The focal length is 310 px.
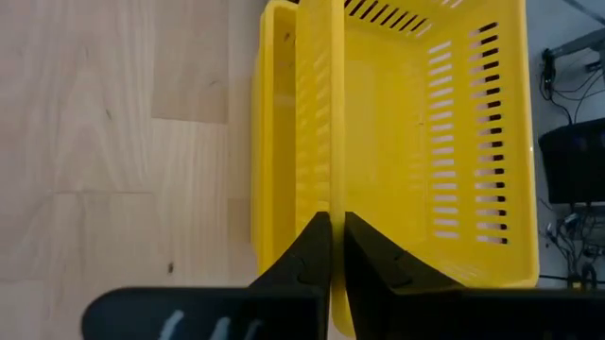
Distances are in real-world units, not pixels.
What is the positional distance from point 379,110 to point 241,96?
0.094 metres

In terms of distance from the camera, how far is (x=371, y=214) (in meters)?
0.196

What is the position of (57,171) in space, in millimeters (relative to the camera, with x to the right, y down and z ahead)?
(-128, -1, 158)

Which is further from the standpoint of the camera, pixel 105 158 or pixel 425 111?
pixel 425 111

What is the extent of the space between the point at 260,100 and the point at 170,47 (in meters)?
0.071

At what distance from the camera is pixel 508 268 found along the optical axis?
0.166 m

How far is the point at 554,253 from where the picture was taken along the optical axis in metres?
1.885

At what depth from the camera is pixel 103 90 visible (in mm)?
172

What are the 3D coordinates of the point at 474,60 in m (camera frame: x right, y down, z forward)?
(0.106, -0.069, 0.189)

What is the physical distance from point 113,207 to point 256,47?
0.459 ft

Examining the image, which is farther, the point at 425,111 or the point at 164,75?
the point at 425,111

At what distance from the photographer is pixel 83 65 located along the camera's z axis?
0.556ft

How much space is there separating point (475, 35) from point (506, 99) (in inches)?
1.84

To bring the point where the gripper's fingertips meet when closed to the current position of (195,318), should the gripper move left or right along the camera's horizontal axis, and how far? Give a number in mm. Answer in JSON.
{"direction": "left", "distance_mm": 23}

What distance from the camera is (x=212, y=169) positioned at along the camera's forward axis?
0.194m

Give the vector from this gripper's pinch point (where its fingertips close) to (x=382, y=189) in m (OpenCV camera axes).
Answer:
(0.041, -0.007, 0.090)

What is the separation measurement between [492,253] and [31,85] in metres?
0.267

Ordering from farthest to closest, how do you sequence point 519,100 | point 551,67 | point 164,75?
1. point 551,67
2. point 164,75
3. point 519,100

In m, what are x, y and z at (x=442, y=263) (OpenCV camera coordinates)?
(0.087, 0.056, 0.189)

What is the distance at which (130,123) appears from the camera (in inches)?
6.95

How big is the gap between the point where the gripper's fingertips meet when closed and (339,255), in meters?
0.016

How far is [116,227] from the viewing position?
0.166 meters

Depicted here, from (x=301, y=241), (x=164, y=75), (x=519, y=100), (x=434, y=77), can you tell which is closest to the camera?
(x=301, y=241)

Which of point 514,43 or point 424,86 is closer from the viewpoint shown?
point 514,43

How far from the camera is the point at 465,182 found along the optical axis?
0.630 feet

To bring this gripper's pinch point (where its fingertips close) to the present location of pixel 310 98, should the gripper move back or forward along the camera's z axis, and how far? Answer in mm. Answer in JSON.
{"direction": "forward", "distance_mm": 25}

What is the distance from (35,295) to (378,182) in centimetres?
19.4
